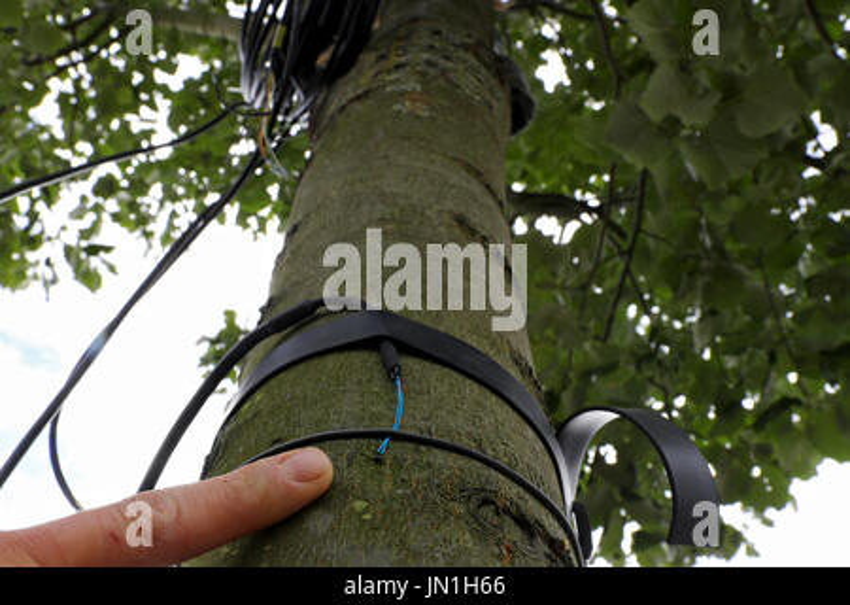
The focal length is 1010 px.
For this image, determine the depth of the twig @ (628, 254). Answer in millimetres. Roughly 1395 mm.
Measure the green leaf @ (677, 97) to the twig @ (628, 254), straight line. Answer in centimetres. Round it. Roughly 50 cm.
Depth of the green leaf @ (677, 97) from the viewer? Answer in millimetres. Roughly 909 mm.
